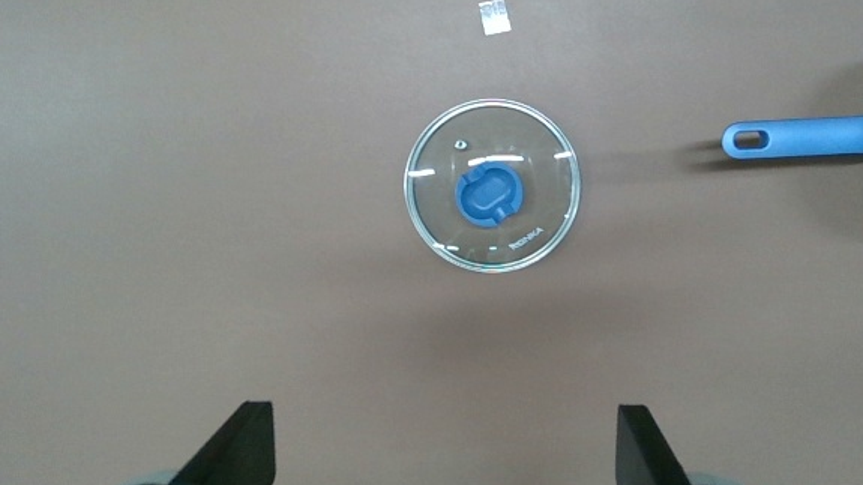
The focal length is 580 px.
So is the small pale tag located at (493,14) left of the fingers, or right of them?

right

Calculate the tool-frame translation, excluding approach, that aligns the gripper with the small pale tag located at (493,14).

17 mm to the right, 199 mm up

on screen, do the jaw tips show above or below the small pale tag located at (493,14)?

below

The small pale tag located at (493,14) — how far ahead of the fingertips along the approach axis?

roughly 403 mm

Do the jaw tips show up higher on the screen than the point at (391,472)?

yes

